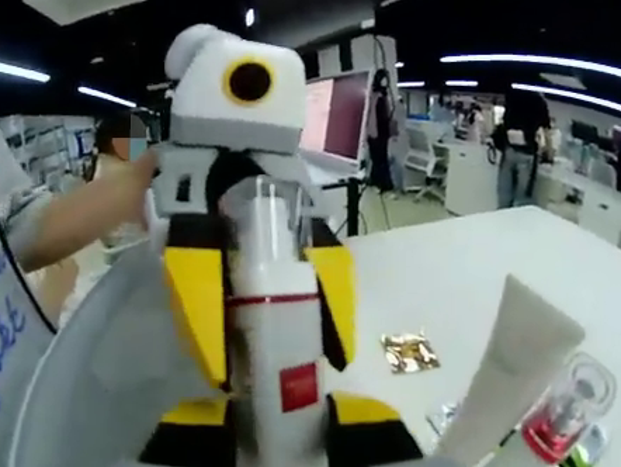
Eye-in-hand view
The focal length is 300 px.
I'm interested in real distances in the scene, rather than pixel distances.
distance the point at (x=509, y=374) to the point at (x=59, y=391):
26.9 cm
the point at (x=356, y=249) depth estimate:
59.2 cm
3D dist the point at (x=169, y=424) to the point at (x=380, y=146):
369.6 cm
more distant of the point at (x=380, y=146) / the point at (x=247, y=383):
the point at (x=380, y=146)
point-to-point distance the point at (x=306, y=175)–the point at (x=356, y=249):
44.3 cm
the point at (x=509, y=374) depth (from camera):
12.6 cm
